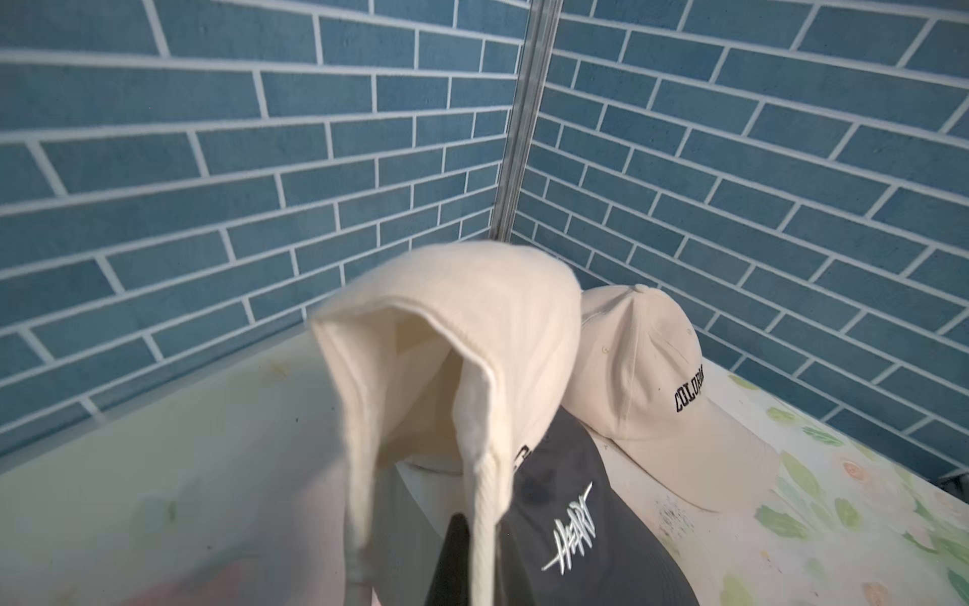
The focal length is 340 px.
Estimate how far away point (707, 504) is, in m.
0.34
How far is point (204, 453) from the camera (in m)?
0.30
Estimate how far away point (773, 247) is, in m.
0.46
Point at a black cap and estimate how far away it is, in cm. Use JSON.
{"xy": [593, 556], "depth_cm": 24.9}
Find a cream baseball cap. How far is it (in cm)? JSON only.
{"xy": [634, 394], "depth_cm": 35.7}
